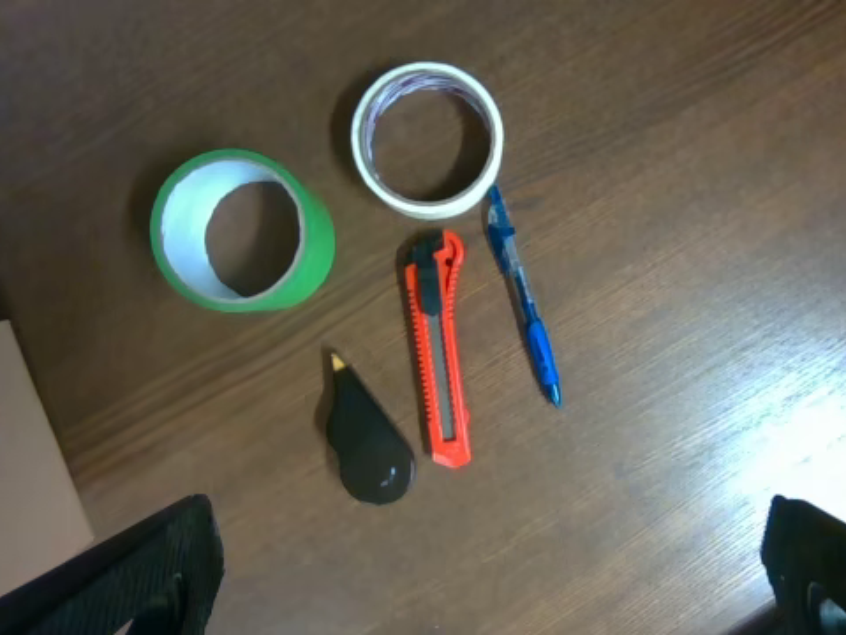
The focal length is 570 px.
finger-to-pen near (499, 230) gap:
28.0 cm
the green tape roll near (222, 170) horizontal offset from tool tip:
15.9 cm left
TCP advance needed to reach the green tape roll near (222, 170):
25.9 cm
